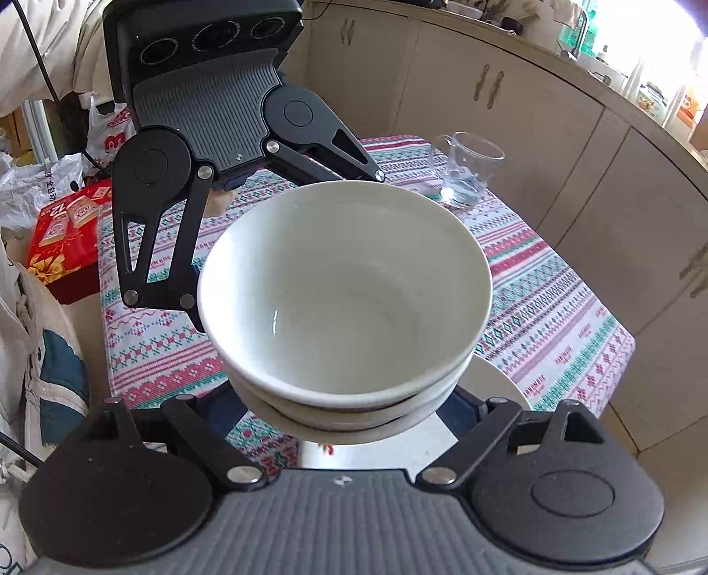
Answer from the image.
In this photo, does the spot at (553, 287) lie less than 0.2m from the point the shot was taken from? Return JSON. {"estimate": false}
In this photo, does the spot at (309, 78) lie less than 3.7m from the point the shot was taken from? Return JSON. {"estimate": true}
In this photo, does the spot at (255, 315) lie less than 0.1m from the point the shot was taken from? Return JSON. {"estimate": false}
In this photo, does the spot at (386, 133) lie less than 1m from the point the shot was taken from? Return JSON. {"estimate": false}
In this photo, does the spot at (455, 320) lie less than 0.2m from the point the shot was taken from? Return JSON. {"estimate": true}
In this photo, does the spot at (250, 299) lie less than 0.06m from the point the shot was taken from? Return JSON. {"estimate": false}
